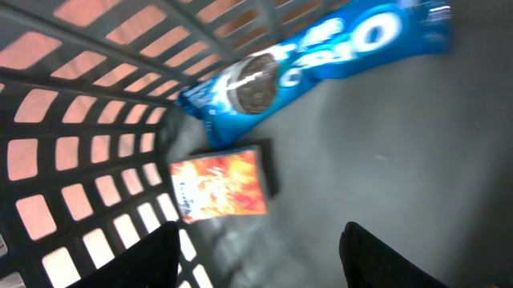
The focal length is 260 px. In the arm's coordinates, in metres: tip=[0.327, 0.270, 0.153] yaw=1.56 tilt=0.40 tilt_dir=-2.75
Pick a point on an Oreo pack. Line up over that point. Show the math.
Oreo pack: pixel (377, 32)
Spot straight below the gripper: (282, 170)
Error right in the picture ≈ 0.063 m
Error up in the picture ≈ 0.101 m
Picture right, in the arm's axes = (cos(yaw), sin(yaw)) = (cos(1.56), sin(1.56)) = (0.011, 1.000)
Picture up, in the arm's axes = (-sin(yaw), cos(yaw)) = (-1.000, 0.011)
Move = error right · picture right + error up · picture up = 0.063 · (0.011, 1.000) + 0.101 · (-1.000, 0.011) = (-0.100, 0.064) m
New position = tip + move = (0.327, 0.270) + (-0.100, 0.064) = (0.227, 0.334) m
Distance to move = √((-0.100)² + 0.064²) = 0.119 m
Lined up to begin with (within 0.02 m)? 0.119 ≥ 0.02, so no
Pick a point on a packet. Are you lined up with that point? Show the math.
Packet: pixel (218, 180)
Spot straight below the gripper: (282, 170)
Error right in the picture ≈ -0.048 m
Error up in the picture ≈ -0.005 m
Picture right, in the arm's axes = (cos(yaw), sin(yaw)) = (cos(1.56), sin(1.56)) = (0.011, 1.000)
Picture up, in the arm's axes = (-sin(yaw), cos(yaw)) = (-1.000, 0.011)
Move = error right · picture right + error up · picture up = -0.048 · (0.011, 1.000) + (-0.005) · (-1.000, 0.011) = (0.004, -0.048) m
New position = tip + move = (0.327, 0.270) + (0.004, -0.048) = (0.331, 0.222) m
Distance to move = √(0.004² + (-0.048)²) = 0.048 m
Lined up (within 0.02 m)? 0.048 ≥ 0.02, so no
